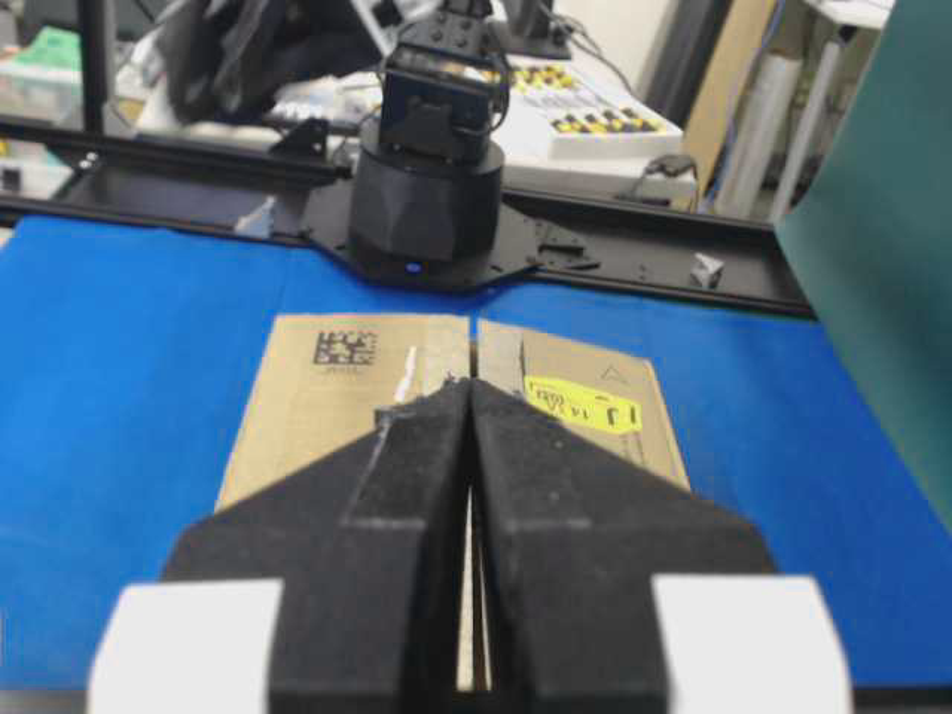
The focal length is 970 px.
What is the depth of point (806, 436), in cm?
70.0
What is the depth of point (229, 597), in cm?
8.3
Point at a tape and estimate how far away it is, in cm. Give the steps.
Pixel: (576, 405)
Opposite edges: (526, 389), (641, 424)
Span in pixels = sqrt((641 - 526)**2 + (424 - 389)**2) = 120 px
True span ~ 6.1 cm
Depth = focal length * true span / span in pixels = 970 * 6.1 / 120 = 49.3 cm
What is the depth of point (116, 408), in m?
0.602
